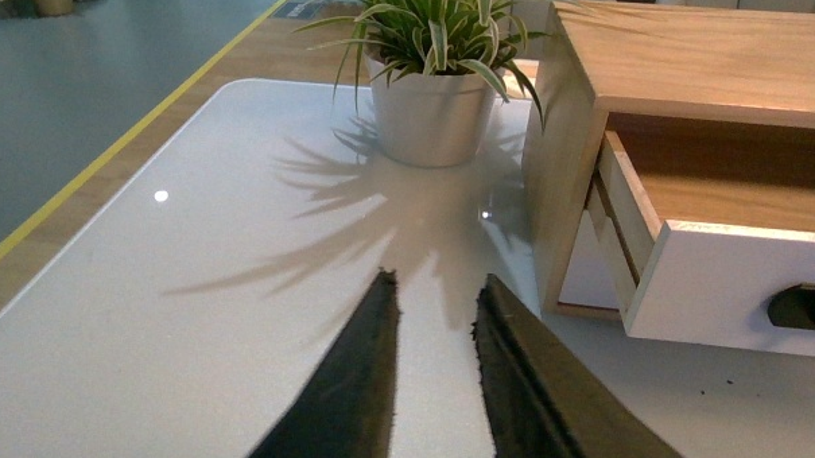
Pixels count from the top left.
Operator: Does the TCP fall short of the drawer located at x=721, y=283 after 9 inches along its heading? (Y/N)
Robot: N
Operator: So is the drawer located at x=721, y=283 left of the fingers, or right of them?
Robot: Right
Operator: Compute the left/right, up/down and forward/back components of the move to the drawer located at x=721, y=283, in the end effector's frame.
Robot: Right: 6.6 inches, then down: 4.6 inches, then forward: 5.3 inches
